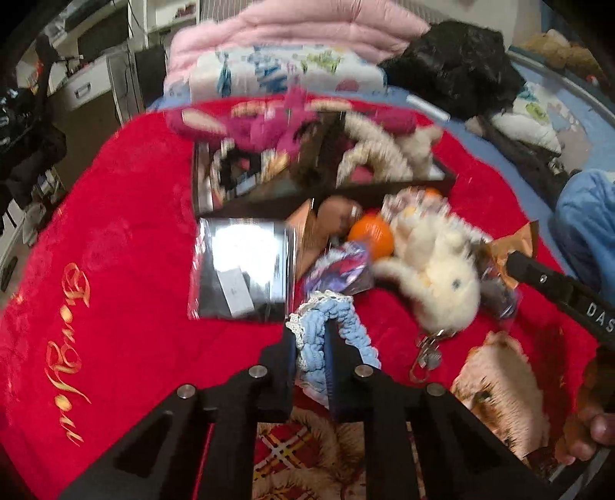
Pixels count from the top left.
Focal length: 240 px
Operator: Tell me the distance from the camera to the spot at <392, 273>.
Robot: It's roughly 16.4 centimetres from the lens.
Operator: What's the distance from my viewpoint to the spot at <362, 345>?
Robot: Depth: 12.2 centimetres.
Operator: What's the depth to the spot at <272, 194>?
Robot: The camera is 19.0 centimetres from the spot at <272, 194>.
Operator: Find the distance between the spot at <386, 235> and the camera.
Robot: 18.0 centimetres, roughly.
